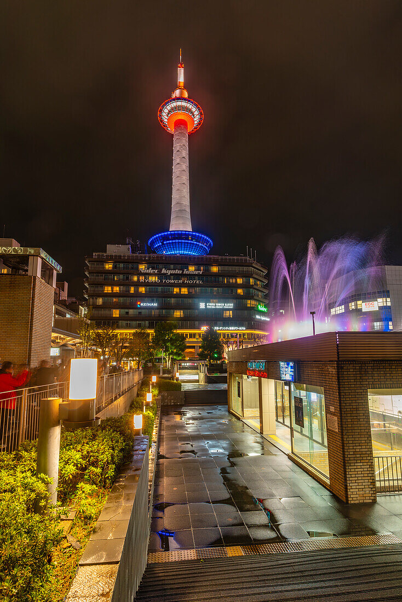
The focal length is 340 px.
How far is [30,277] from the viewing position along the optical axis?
1252 centimetres

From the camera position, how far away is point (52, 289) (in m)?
14.9

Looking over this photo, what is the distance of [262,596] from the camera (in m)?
4.91

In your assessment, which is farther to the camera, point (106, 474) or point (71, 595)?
point (106, 474)

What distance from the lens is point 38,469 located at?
3.80m

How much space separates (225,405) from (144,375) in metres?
19.4

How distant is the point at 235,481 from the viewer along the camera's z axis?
11.3 m

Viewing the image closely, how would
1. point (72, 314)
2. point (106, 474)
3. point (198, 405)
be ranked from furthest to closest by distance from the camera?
point (72, 314)
point (198, 405)
point (106, 474)

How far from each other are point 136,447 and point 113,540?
12.4ft

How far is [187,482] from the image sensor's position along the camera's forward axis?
11.2 m

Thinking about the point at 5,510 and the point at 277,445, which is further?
the point at 277,445

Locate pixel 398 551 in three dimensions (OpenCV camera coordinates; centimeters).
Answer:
(385, 488, 653)

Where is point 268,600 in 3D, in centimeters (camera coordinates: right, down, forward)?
(97, 432, 483)

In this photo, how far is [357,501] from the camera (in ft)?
30.8

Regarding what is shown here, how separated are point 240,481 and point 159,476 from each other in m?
2.88

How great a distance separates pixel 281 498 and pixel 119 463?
6.16 m

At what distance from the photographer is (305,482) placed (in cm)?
1112

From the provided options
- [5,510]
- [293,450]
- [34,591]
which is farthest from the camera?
[293,450]

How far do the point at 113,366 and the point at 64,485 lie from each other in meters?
21.7

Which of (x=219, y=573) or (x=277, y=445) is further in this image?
(x=277, y=445)

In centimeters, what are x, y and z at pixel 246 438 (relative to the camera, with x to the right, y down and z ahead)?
(232, 706, 1719)

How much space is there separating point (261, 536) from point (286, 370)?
6.60 meters

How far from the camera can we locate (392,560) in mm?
6176
